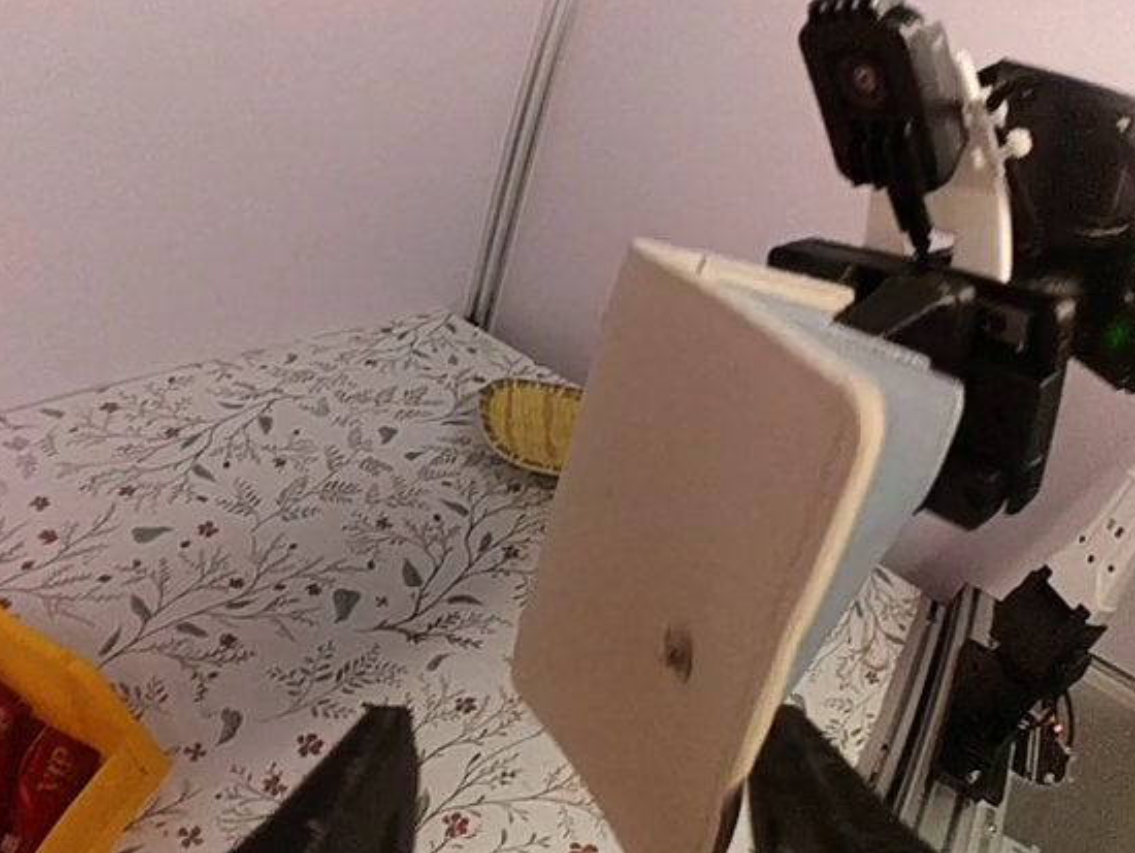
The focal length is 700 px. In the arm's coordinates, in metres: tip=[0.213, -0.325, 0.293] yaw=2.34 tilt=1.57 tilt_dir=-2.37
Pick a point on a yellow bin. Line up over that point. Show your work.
Yellow bin: at (67, 692)
Spot straight below the gripper: below the image
Offset right in the image: about -0.199 m
Offset up in the image: about 0.109 m
Image right, in the arm's axes = (cos(yaw), sin(yaw)) = (cos(2.34), sin(2.34)) = (-0.696, 0.718)
Image up, in the arm's axes = (-sin(yaw), cos(yaw)) = (-0.718, -0.696)
Move = offset right * image right + offset up * image up = -0.199 * (-0.696, 0.718) + 0.109 * (-0.718, -0.696) = (0.060, -0.219) m
Target = tip + move = (0.213, -0.325) + (0.060, -0.219) = (0.273, -0.544) m
Distance to move = sqrt(0.060^2 + (-0.219)^2) = 0.227 m
Lined up before moving (within 0.02 m)? 0.227 >= 0.02, so no
